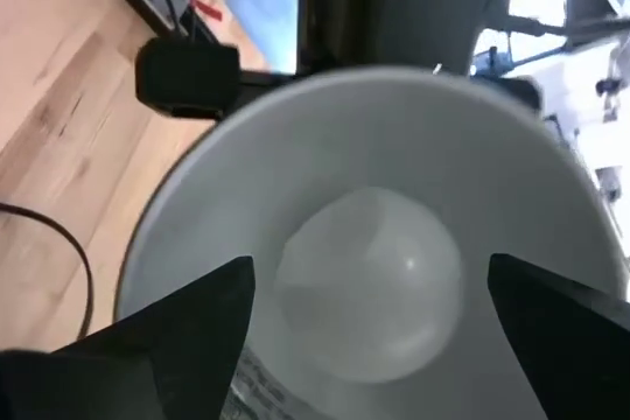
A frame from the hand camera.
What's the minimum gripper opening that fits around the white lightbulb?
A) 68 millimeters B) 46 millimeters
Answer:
A)
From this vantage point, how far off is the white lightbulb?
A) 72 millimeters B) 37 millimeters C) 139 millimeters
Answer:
C)
